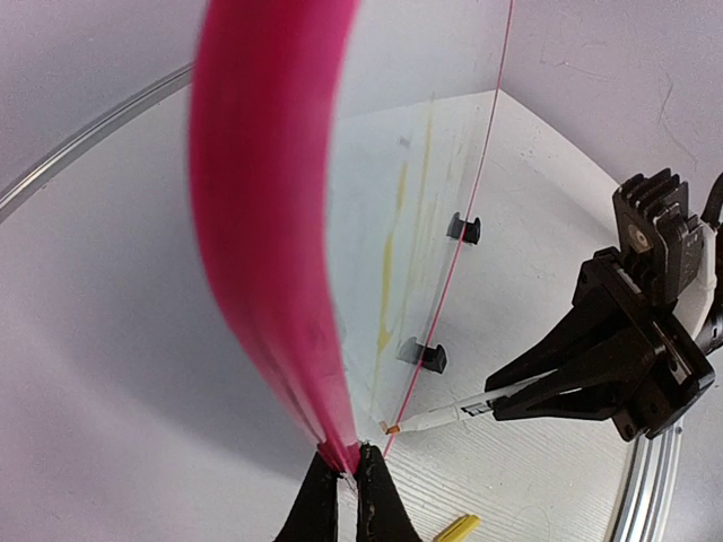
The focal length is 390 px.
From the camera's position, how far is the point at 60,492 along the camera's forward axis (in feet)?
0.630

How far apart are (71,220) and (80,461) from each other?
21.8 centimetres

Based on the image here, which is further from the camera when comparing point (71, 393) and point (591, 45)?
point (591, 45)

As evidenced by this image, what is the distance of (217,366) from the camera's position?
0.279 m

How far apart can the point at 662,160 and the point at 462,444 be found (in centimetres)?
66.0

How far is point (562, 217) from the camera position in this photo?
0.483 meters

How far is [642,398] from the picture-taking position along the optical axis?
0.157 metres

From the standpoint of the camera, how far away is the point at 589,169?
0.581 meters

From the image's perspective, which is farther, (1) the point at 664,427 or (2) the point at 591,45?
(2) the point at 591,45

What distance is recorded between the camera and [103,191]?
322 mm

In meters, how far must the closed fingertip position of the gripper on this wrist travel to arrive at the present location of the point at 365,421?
0.199

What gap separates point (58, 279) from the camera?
0.270 meters

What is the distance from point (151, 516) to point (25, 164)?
1.233ft

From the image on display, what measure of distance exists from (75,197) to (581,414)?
1.474 feet

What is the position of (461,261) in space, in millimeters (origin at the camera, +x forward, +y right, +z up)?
(390, 114, 3)

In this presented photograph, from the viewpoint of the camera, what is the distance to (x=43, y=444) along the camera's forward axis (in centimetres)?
20.5

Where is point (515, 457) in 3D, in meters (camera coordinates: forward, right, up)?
(0.300, 0.150, -0.177)

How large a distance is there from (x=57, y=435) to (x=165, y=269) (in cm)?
16.8

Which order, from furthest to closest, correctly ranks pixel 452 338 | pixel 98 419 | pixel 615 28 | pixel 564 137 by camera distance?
pixel 564 137 → pixel 615 28 → pixel 452 338 → pixel 98 419

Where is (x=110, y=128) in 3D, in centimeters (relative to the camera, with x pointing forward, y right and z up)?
(36.4, -27.8, 15.6)

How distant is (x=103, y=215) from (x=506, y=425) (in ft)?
1.396

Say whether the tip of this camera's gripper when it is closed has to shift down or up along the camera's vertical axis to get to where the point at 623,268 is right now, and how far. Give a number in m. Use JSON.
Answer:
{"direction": "up", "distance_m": 0.050}

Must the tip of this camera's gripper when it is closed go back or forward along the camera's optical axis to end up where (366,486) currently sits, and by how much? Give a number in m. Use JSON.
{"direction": "back", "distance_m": 0.022}

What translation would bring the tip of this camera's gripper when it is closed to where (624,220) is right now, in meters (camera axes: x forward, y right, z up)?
(0.031, 0.107, 0.069)

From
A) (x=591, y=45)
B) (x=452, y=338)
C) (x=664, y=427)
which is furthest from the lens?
(x=591, y=45)

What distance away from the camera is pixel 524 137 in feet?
1.826

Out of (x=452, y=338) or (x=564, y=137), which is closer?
(x=452, y=338)
